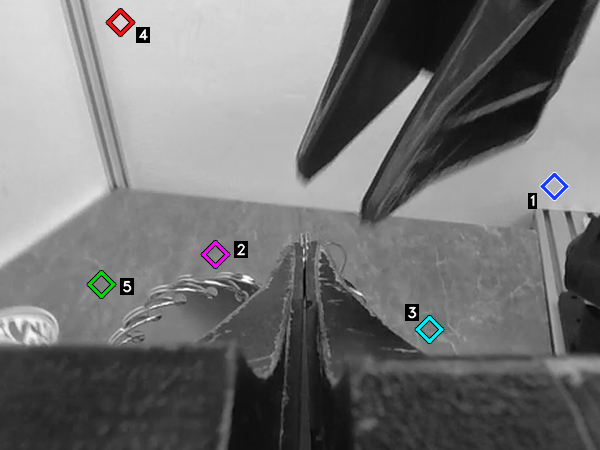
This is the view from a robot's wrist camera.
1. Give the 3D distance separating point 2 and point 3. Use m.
0.306 m.
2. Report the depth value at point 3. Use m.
0.545 m.
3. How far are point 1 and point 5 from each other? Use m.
0.639 m.
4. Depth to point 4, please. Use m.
0.803 m.
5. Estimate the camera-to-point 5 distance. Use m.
0.663 m.
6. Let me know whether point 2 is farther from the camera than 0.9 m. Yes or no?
No.
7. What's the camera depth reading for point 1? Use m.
0.721 m.
